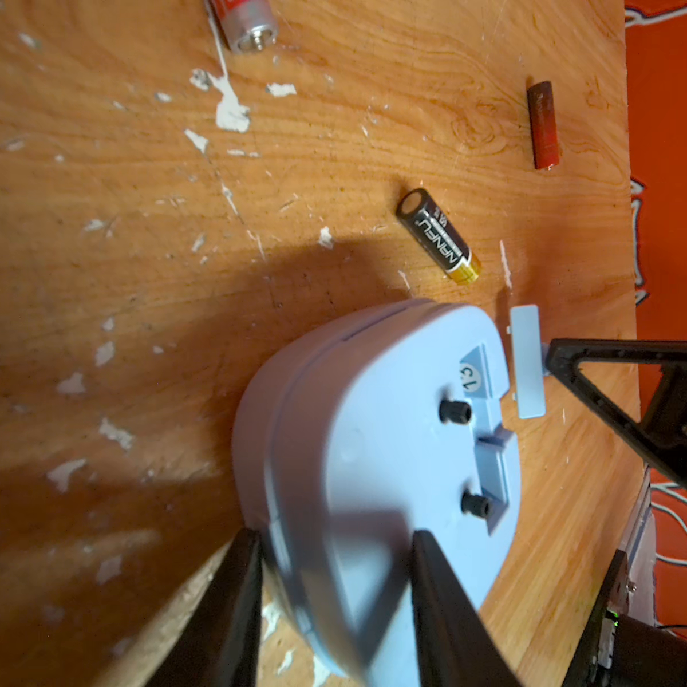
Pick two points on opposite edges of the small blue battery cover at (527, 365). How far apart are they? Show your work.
Real span ≈ 6.3 cm
Edges: (522, 305), (532, 418)
Span in the image = √((532 - 522)² + (418 - 305)²) = 113 px
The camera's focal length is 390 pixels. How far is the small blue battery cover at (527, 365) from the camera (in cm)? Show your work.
Depth = focal length × real span / span in the image = 390 × 6.3 / 113 = 21.7 cm
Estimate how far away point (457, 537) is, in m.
0.11
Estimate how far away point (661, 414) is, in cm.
20.5
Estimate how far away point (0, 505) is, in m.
0.07
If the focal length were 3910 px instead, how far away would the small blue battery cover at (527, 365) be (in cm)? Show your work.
Depth = focal length × real span / span in the image = 3910 × 6.3 / 113 = 218.0 cm
